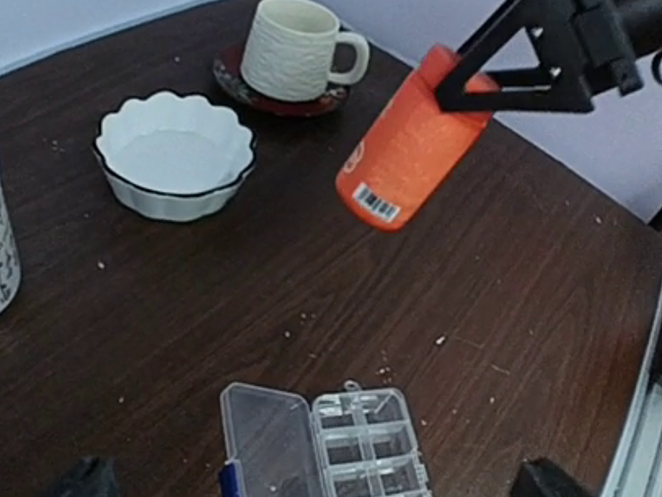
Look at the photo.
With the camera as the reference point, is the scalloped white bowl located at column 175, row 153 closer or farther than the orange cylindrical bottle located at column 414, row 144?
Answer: farther
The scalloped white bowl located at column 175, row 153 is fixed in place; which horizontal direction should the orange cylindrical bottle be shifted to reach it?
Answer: left
